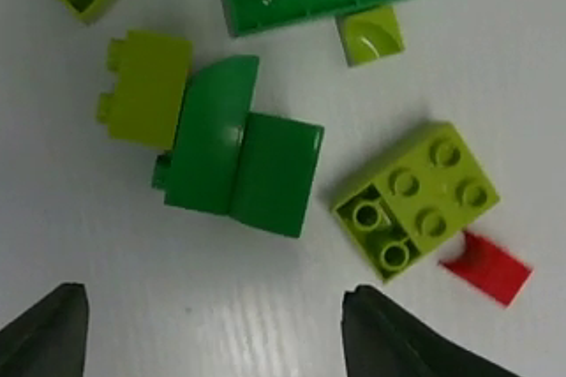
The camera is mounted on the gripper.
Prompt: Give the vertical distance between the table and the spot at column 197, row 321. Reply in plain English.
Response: The spot at column 197, row 321 is 0.0cm above the table.

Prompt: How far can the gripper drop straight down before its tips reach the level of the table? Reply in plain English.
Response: To bring its tips level with the table, the hand must descend 8.6cm.

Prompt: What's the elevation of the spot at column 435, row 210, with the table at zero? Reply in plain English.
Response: Relative to the table, the height of the spot at column 435, row 210 is 2.1cm.

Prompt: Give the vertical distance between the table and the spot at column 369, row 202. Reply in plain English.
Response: Relative to the table, the height of the spot at column 369, row 202 is 2.0cm.

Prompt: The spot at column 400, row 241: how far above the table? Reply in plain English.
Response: Measured up from the table, the spot at column 400, row 241 is at 1.7cm.

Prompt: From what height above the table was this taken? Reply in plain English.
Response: The lens's height over the table is 23.1cm.

